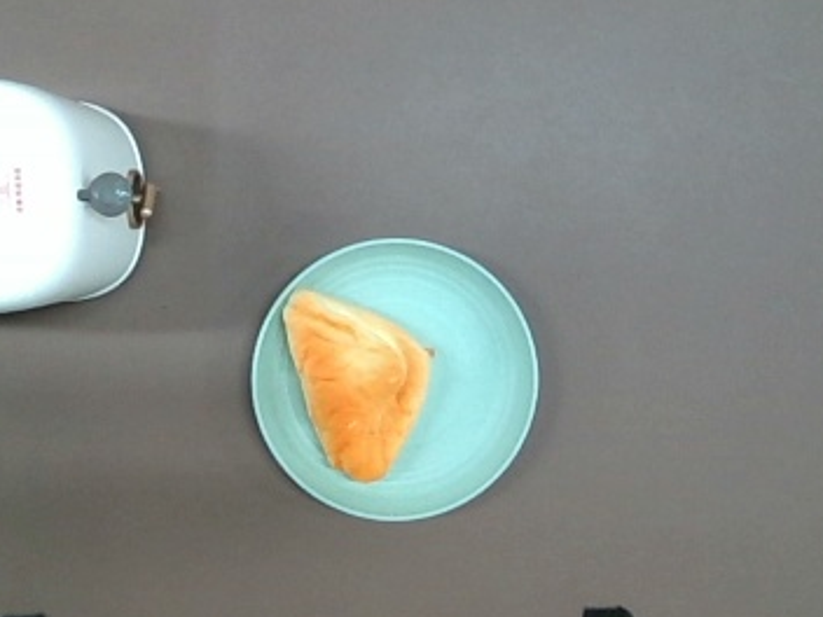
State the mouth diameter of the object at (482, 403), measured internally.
18.3 cm

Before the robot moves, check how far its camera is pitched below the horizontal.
84 deg

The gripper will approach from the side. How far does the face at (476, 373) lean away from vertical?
88 deg

